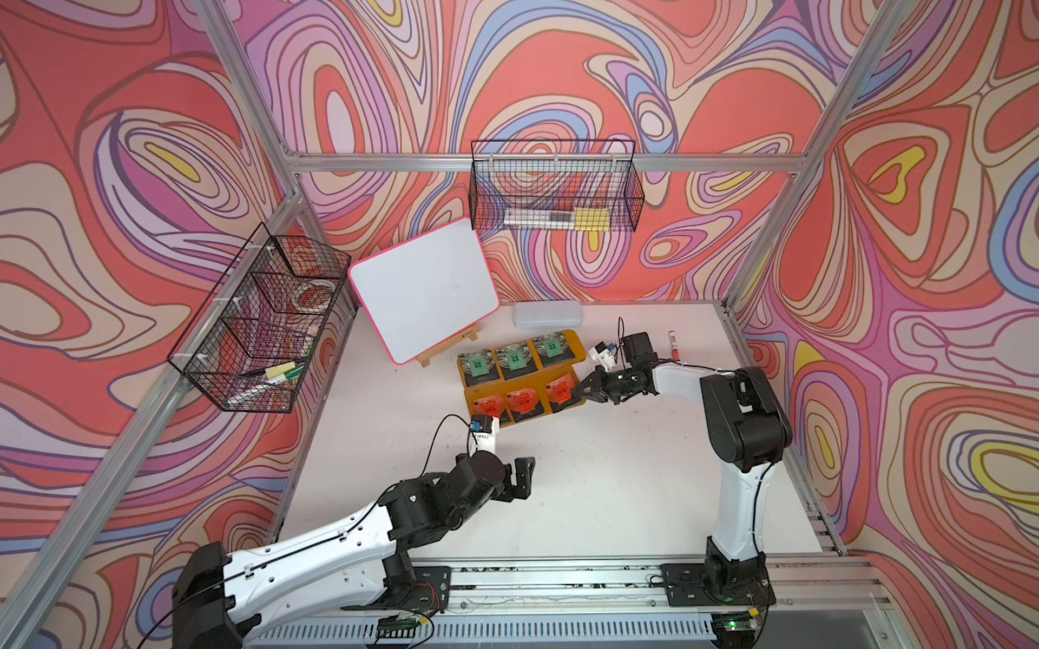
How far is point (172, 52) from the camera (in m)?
0.631
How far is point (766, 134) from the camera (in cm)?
89.2
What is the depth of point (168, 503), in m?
0.625
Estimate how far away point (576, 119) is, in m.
0.869
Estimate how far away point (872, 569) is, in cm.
76.8
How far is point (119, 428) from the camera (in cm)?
54.9
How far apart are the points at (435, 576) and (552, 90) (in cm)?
99.9
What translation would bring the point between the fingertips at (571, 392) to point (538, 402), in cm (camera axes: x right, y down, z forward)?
-8.2, 2.6, 1.6
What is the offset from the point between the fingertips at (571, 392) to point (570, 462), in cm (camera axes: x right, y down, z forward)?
-1.1, 15.0, -6.8
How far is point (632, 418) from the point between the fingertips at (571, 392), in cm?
16.6
